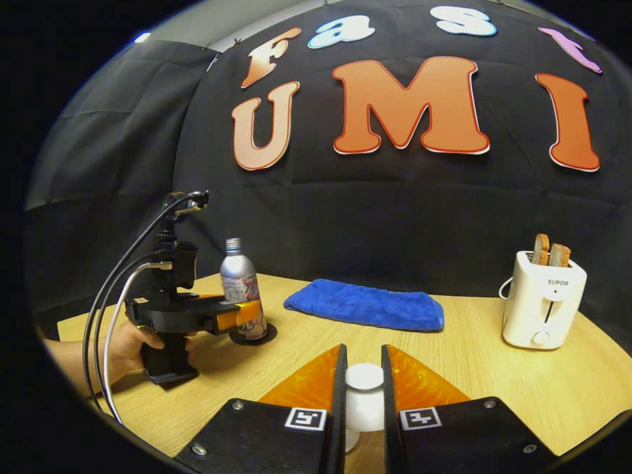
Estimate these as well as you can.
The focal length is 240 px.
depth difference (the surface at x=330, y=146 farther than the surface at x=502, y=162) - 0.193 meters
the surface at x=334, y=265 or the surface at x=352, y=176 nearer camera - The surface at x=352, y=176
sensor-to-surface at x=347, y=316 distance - 0.401 meters
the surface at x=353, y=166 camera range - 0.483 meters
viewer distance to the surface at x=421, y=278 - 0.467 meters
